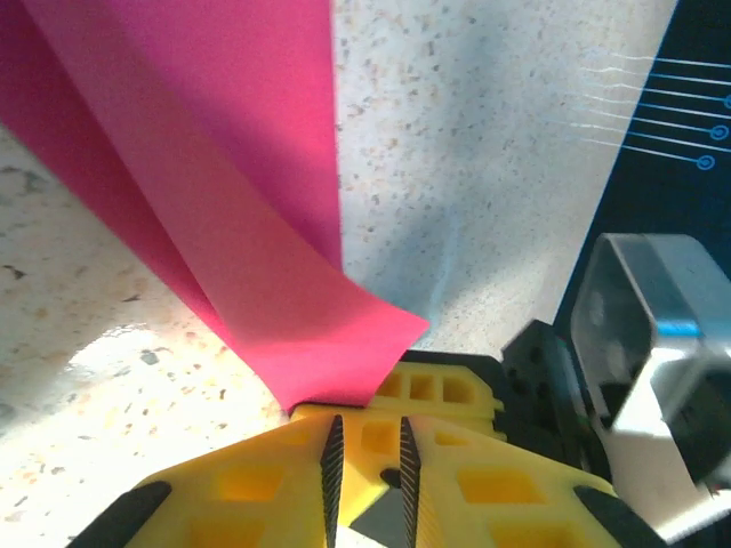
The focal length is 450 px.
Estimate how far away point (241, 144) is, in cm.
9.8
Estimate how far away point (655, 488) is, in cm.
12.2
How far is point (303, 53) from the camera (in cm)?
10.2
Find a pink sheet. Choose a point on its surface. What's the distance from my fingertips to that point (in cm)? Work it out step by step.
Where the fingertips would meet: pixel (371, 436), depth: about 9.3 cm
Pink sheet: pixel (318, 337), depth: about 11.8 cm
Forward = object depth - fingertip depth = 11.8 - 9.3 = 2.5 cm
Right of the fingertips: about -1.4 cm
Down from the fingertips: about -1.7 cm
Straight-line distance = sqrt(forward^2 + right^2 + down^2) = sqrt(2.5^2 + (-1.4)^2 + (-1.7)^2) = 3.3 cm
